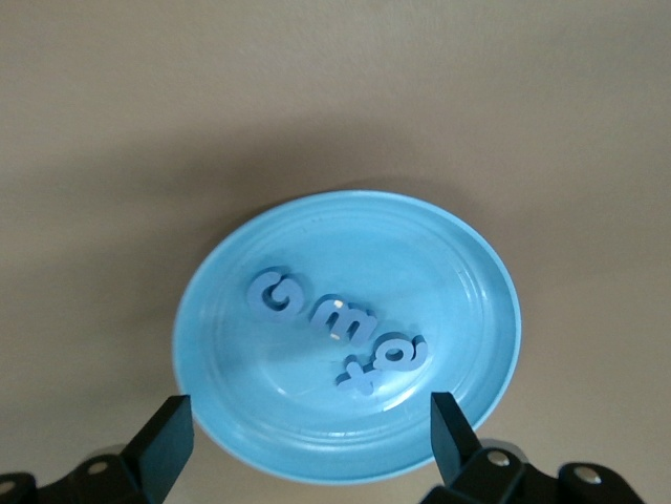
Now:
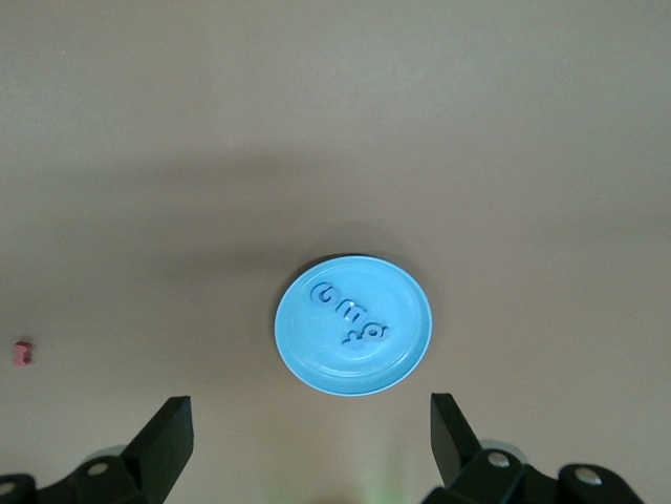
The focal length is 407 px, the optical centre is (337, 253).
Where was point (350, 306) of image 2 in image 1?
[336, 308]
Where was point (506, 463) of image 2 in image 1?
on the gripper
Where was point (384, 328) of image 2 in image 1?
[416, 340]
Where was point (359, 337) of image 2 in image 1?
[367, 367]
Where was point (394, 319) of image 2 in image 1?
[435, 320]
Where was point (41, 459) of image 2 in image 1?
out of view
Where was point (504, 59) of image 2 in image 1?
out of view
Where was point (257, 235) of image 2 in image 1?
[94, 189]
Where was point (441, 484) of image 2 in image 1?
on the gripper
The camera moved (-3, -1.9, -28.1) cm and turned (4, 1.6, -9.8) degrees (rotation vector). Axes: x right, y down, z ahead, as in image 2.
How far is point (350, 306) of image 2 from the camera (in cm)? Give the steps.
In image 1: (336, 308)
Lens distortion: small
Without the rotation = (336, 308) rotated by (-4, -1.6, 9.8) degrees = (313, 335)
Shift in x = 313 − 350 = -37 px
Pixels from centre = 313 − 337 = -24 px
Depth = (focal length × move right − pixels from centre × move ahead) / shift = (407 × (-3) − (-24) × (-28.1)) / (-37) = (-1221 − 674.4) / (-37) = -1895.4 / (-37) = 51.2 cm
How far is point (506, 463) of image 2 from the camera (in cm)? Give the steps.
In image 1: it moves with the camera, so can't triangulate
Depth by eye ≈ 10.1 cm
